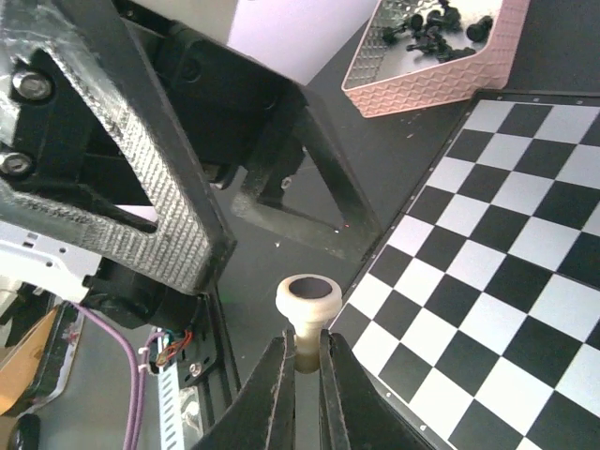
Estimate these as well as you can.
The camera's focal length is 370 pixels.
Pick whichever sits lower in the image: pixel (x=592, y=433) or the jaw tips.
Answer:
pixel (x=592, y=433)
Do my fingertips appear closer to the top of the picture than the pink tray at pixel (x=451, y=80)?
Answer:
no
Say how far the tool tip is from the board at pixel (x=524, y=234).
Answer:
226 mm
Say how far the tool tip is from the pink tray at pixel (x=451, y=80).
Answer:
346 mm
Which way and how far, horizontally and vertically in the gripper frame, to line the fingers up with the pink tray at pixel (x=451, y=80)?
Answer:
143 mm to the right, 45 mm up
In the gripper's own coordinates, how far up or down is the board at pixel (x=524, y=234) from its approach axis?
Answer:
45 mm down
